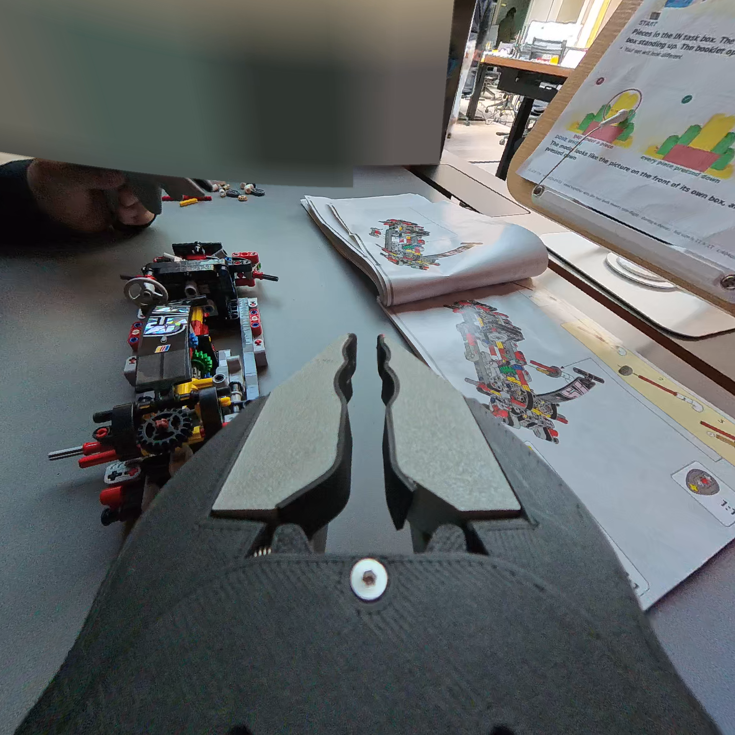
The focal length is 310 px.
The spot at (610, 69) — depth? [cm]
Close to 31.6 cm.
For the spot at (459, 462) and the spot at (213, 673), which is farther from the camera?
The spot at (459, 462) is farther.
Could you check if the spot at (511, 216) is closer to the camera than 20 cm? Return a boolean.
false
Give the depth of the spot at (485, 42) relative to the camera. [cm]
Around 423.0 cm.
Now find how far the spot at (485, 42) is from the spot at (191, 198). [cm]
It's about 599.0 cm.
What's the distance to the spot at (663, 304) from the camera position? [cm]
Somewhere near 34.4 cm.
Work out how far the spot at (191, 198) is from the camera's viewpoint. [cm]
42.2 cm or so.
